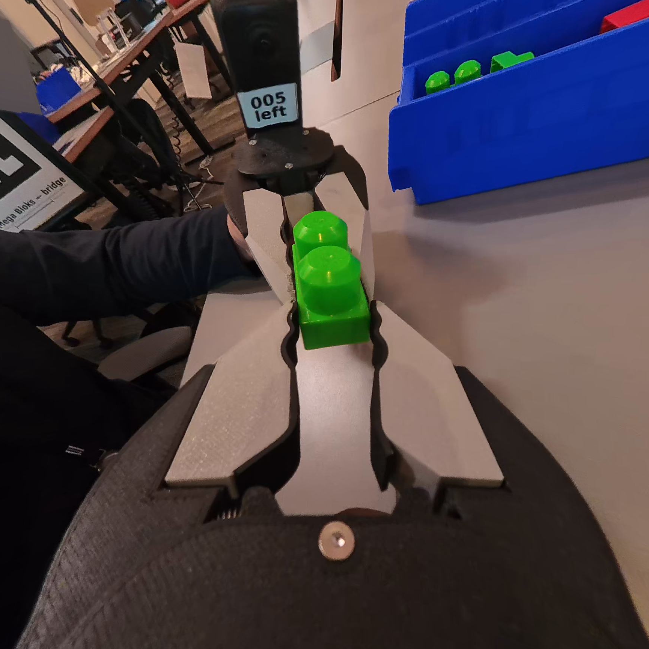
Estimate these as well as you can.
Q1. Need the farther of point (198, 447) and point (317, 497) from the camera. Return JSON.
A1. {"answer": "point (317, 497)"}

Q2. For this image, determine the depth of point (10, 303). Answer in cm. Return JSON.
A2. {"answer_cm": 37.2}

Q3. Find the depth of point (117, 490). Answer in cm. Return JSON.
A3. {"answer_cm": 6.1}

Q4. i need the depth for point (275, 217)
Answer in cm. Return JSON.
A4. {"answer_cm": 19.5}

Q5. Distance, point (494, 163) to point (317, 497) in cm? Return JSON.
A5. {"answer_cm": 30.4}

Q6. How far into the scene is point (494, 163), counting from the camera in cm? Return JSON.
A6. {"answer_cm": 25.8}

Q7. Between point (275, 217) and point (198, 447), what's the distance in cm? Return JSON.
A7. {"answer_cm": 15.8}

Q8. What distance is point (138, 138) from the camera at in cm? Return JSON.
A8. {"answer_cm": 208.1}

